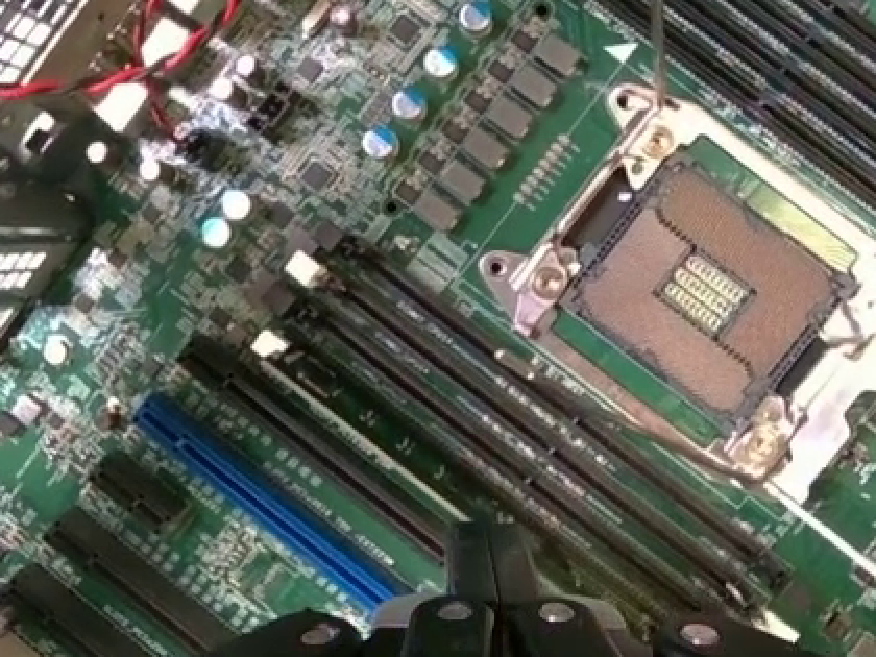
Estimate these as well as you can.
Question: Judging by the image, how wide do you think the CPU socket at (708,284) is in inches? No need to be exact. Digits only.
Answer: 3

Question: Distance of the CPU socket at (708,284) from the lens in inches? No need to be exact. Digits only.
Answer: 9

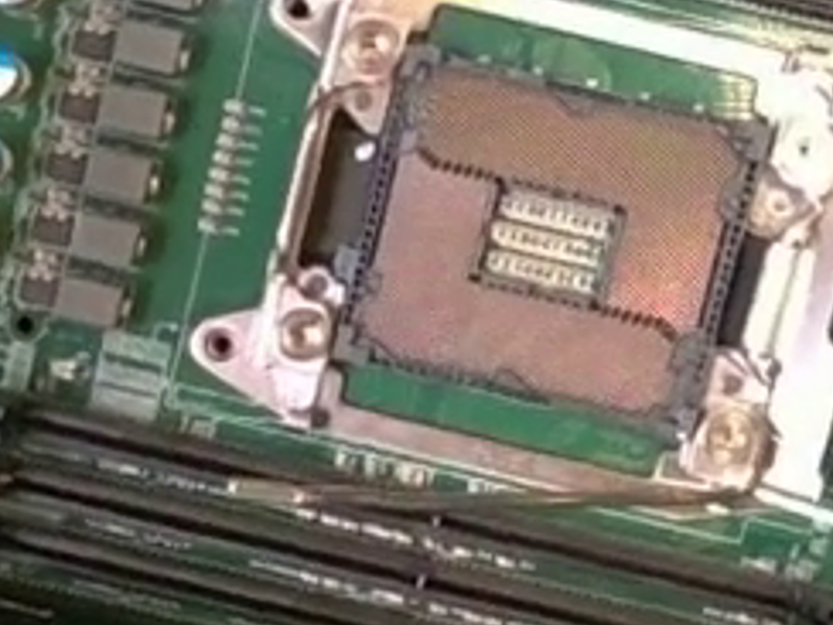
Question: Distance of the CPU socket at (558,237) from the lens in inches? No need to be exact. Digits only.
Answer: 8

